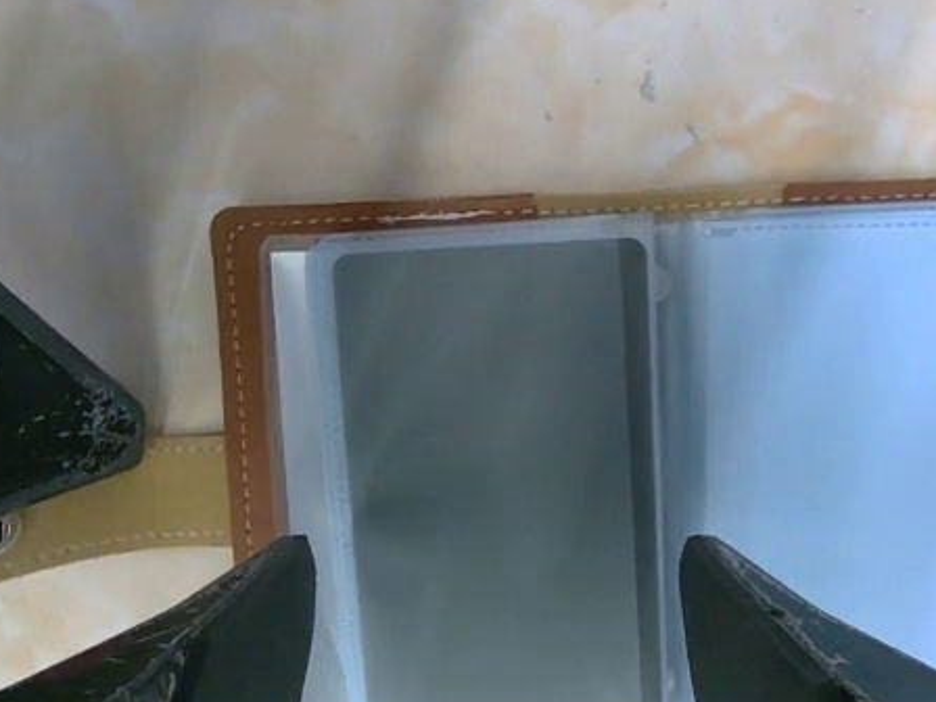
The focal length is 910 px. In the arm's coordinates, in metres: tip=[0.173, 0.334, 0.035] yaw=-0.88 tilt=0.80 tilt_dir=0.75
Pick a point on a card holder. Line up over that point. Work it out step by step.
Card holder: at (573, 387)
Where the gripper would land: (501, 541)
Error right in the picture ≈ 0.012 m
Error up in the picture ≈ 0.027 m
Picture right, in the arm's axes = (cos(yaw), sin(yaw)) = (cos(-0.88), sin(-0.88)) = (0.637, -0.771)
Picture up, in the arm's axes = (-sin(yaw), cos(yaw)) = (0.771, 0.637)
Move = error right × picture right + error up × picture up = 0.012 × (0.637, -0.771) + 0.027 × (0.771, 0.637) = (0.028, 0.008) m
Target = tip + move = (0.173, 0.334) + (0.028, 0.008) = (0.201, 0.342) m
Length of the move = √(0.028² + 0.008²) = 0.029 m
Already lined up (within 0.02 m)? 0.029 ≥ 0.02, so no
